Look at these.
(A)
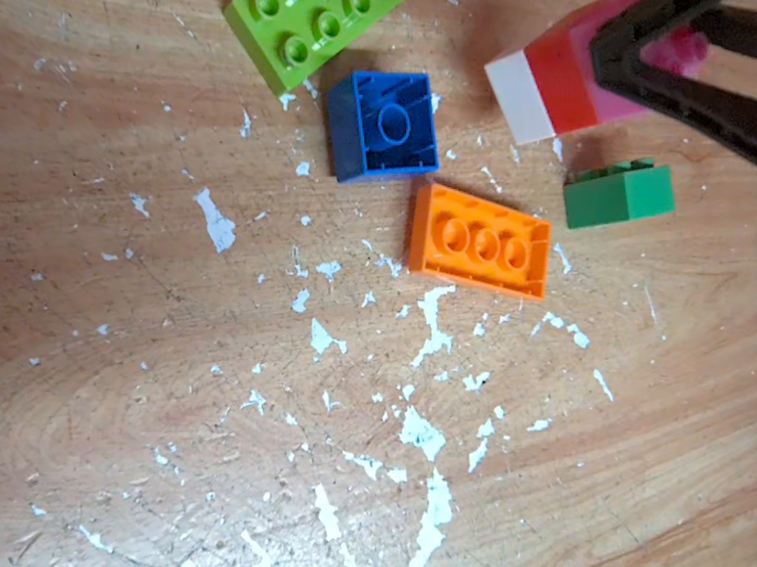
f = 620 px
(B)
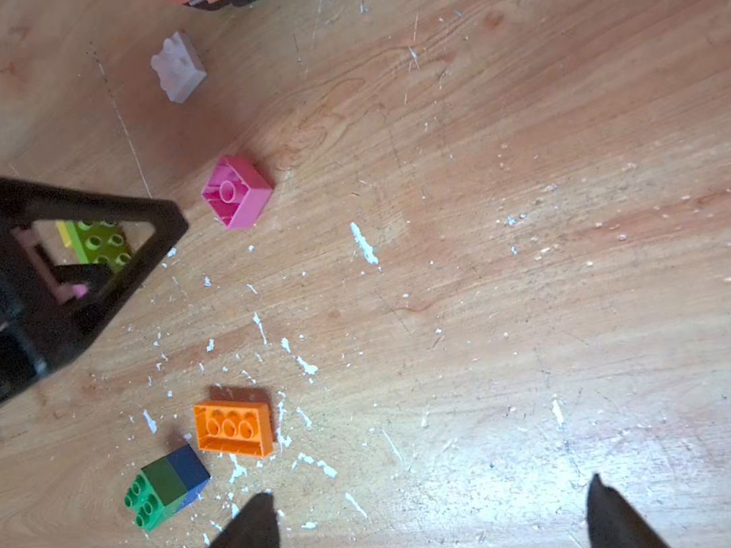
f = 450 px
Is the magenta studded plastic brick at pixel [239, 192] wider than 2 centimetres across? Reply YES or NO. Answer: YES
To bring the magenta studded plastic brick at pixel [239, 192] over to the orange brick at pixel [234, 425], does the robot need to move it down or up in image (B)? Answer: down
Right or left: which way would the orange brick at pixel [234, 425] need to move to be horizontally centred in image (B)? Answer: right
